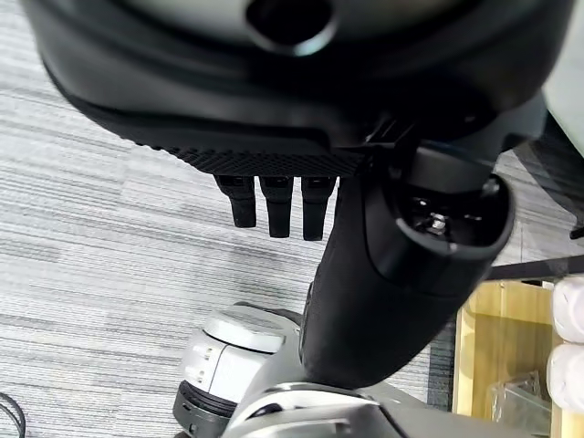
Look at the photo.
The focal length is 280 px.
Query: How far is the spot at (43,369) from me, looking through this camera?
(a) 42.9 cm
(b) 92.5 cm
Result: (a) 42.9 cm
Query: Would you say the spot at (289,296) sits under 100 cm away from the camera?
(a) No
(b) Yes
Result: (b) Yes
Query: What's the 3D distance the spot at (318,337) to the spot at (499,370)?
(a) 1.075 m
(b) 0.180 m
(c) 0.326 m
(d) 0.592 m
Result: (d) 0.592 m
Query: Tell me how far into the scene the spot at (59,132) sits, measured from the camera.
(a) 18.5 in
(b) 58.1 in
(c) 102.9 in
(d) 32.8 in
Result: (a) 18.5 in
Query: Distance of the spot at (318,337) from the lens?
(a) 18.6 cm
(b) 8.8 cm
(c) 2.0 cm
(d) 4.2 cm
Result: (b) 8.8 cm
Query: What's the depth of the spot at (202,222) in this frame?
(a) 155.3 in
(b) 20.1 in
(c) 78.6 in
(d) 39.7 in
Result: (b) 20.1 in
